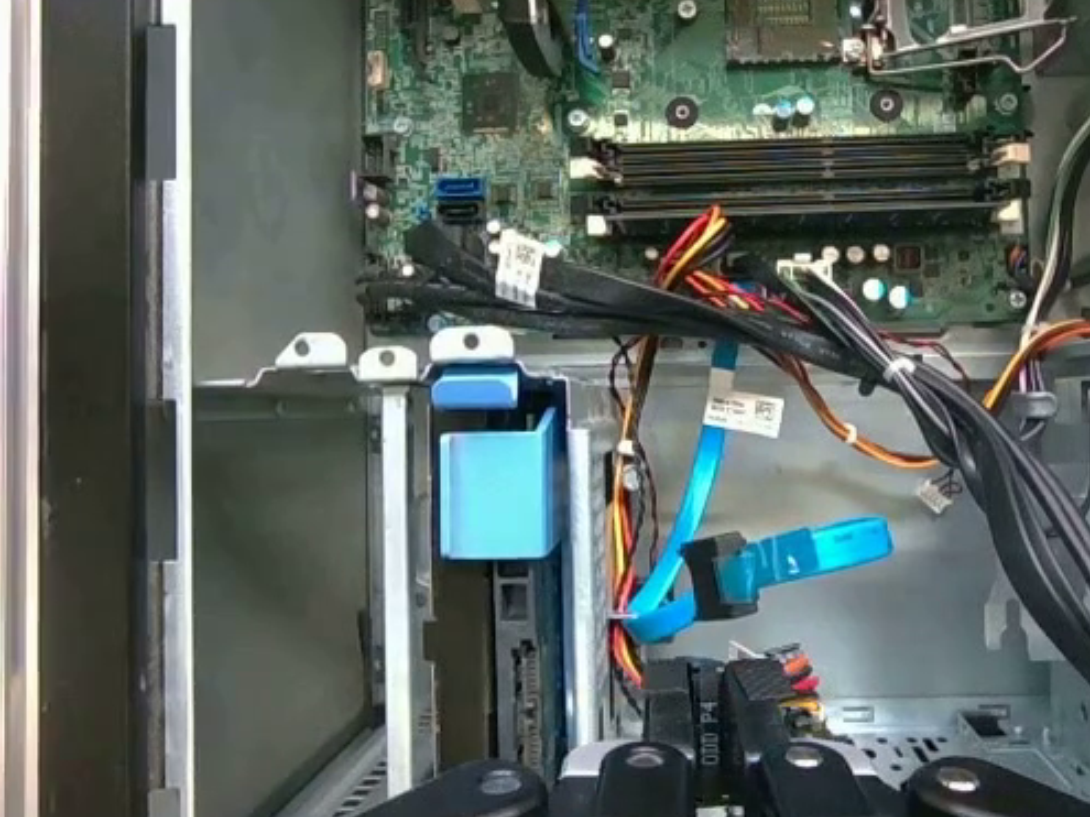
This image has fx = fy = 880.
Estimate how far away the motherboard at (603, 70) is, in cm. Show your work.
Physical size ≈ 24.1 cm
Endpoints: (364, 66), (1020, 79)
Apparent size = √((1020 − 364)² + (79 − 66)²) = 656 px
Distance = focal length × physical size ÷ apparent size = 880 × 24.1 ÷ 656 = 32.3 cm
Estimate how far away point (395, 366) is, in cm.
18.1
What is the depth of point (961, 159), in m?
0.310
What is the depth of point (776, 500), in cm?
33.2
